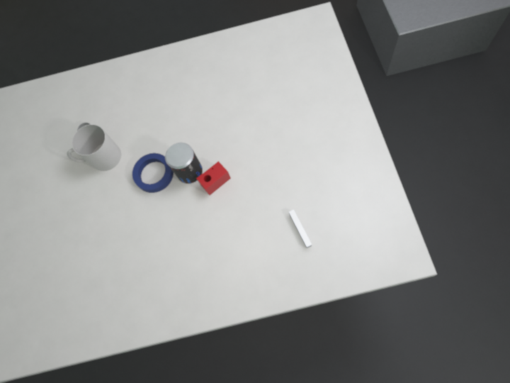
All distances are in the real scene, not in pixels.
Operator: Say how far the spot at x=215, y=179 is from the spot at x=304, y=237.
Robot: 27.3 cm
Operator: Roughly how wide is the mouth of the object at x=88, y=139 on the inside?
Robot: 9.0 cm
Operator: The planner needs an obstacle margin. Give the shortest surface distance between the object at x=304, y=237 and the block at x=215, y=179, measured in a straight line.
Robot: 18.9 cm
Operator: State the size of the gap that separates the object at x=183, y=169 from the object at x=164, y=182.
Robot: 0.9 cm
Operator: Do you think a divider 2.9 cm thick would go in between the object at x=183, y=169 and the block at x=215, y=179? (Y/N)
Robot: N
